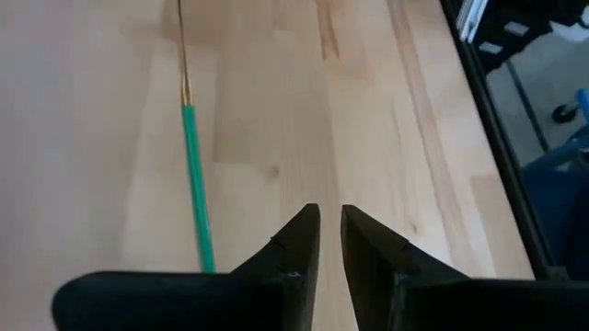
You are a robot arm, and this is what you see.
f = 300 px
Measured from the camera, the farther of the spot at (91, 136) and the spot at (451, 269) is the spot at (91, 136).
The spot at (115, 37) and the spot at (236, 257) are 17.8 centimeters apart.
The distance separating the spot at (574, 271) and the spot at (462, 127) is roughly 16.5 centimeters.
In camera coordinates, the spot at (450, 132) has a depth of 29.2 centimeters.
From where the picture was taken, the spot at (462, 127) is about 30.2 centimeters away.
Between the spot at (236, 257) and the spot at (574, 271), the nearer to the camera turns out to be the spot at (236, 257).
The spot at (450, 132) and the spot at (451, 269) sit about 26.5 centimeters from each other.
